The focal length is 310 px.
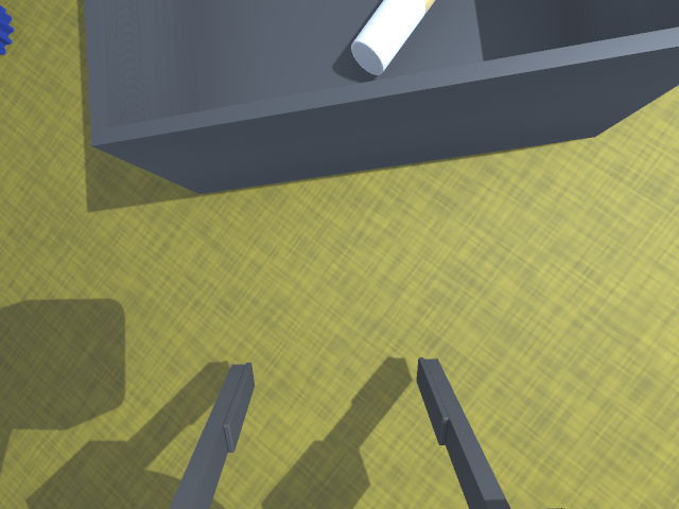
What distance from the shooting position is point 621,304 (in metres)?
0.13

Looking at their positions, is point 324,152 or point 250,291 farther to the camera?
point 250,291

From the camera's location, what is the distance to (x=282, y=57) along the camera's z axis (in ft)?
0.51

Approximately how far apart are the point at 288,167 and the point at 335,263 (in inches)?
1.96

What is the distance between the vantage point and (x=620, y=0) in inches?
4.45

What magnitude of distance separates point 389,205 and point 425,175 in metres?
0.02

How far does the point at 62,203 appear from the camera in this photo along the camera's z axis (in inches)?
6.71

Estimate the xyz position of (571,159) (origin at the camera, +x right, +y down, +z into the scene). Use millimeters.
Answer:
(105, -43, 140)

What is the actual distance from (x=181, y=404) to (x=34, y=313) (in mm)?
98

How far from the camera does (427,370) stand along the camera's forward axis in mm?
120

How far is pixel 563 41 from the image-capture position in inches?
5.54

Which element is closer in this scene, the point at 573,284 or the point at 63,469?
the point at 573,284

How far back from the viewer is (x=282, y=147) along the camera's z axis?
11.6 cm

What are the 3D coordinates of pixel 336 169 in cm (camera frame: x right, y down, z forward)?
(-0.1, -4.0, 14.5)

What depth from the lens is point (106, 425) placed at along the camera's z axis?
0.16 meters

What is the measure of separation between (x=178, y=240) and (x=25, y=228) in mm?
92

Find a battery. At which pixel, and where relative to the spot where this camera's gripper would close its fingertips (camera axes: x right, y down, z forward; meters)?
(387, 33), offset (0.022, -0.144, 0.004)

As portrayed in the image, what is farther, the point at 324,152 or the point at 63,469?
the point at 63,469
